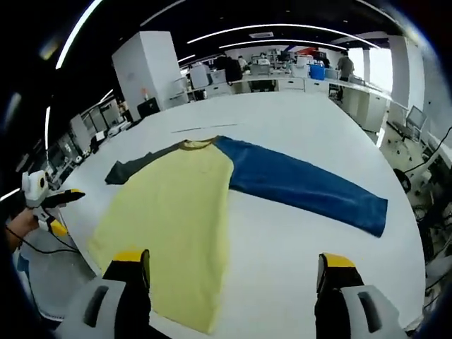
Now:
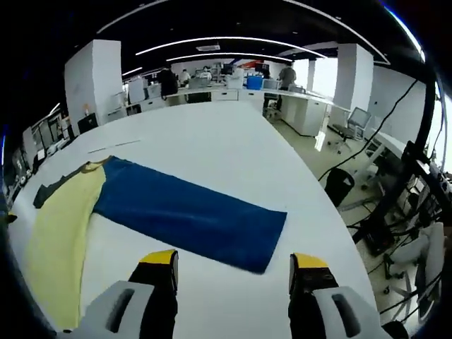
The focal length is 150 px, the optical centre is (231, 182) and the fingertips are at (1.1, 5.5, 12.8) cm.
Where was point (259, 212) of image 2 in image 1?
[372, 197]
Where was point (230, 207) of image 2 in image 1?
[353, 191]
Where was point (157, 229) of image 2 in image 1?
[304, 204]
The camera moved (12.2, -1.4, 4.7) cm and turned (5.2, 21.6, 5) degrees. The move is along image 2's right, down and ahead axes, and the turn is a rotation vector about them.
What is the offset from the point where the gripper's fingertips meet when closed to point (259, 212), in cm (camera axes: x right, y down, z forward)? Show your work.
In image 1: (372, 197)
Lens distortion: too large to triangulate
Depth by eye ≈ 19.0 cm
Right of the camera ≈ 3.7 cm
Down from the camera ≈ 3.8 cm
From the fingertips = (right, down, depth) − fingertips = (3.7, 3.8, 19.0) − (1.1, 5.5, 12.8) = (2.6, -1.7, 6.2) cm
Between the fingers? no
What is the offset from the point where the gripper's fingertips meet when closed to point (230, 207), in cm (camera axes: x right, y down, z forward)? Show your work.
In image 1: (353, 191)
Lens distortion: too large to triangulate
Depth by eye ≈ 19.7 cm
Right of the camera = (x − centre x) × depth / focal length = (230 − 231) × 19.7 / 150 = -0.1 cm
Down from the camera = (y − centre y) × depth / focal length = (207 − 182) × 19.7 / 150 = 3.3 cm
From the fingertips = (right, down, depth) − fingertips = (-0.1, 3.3, 19.7) − (1.1, 5.5, 12.8) = (-1.2, -2.2, 6.9) cm
Between the fingers? no
